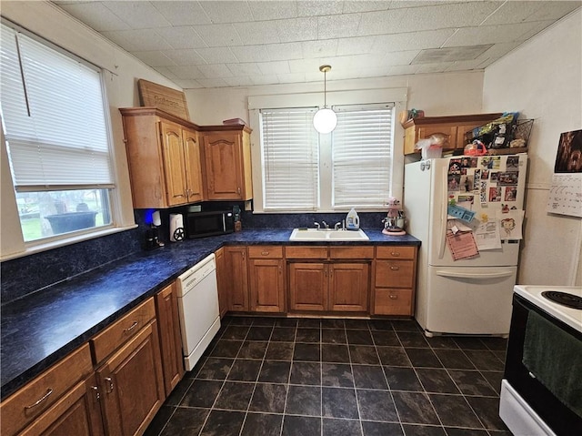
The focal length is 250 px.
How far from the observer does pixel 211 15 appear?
1732 millimetres

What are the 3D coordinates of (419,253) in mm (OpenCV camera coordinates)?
(1276, 352, 2527)

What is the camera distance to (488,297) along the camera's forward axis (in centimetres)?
230

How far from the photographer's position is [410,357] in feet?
7.05

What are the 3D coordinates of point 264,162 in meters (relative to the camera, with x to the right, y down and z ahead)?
(-0.33, -0.69, 3.17)

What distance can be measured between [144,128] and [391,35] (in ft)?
7.06

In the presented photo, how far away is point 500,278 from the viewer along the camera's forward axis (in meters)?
2.26

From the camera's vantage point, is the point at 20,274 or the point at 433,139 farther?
the point at 433,139

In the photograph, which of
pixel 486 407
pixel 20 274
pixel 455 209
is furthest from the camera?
pixel 455 209

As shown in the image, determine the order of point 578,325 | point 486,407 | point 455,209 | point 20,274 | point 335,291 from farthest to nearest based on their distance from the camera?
1. point 335,291
2. point 455,209
3. point 486,407
4. point 20,274
5. point 578,325

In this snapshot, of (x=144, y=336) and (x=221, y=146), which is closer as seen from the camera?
(x=144, y=336)

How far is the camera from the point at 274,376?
1963 millimetres

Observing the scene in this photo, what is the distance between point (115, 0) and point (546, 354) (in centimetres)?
308

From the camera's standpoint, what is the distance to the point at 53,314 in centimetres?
124

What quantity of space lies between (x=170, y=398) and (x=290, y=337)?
108cm

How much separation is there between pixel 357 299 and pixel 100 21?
317cm

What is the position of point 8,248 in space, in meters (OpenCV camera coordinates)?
(-1.50, 0.16, 1.36)

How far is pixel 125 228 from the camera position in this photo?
2.13 meters

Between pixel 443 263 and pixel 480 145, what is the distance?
1084 mm

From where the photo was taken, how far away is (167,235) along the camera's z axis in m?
2.69

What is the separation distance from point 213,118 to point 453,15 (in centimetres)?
251

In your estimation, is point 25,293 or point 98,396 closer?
point 98,396

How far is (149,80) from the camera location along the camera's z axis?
252cm
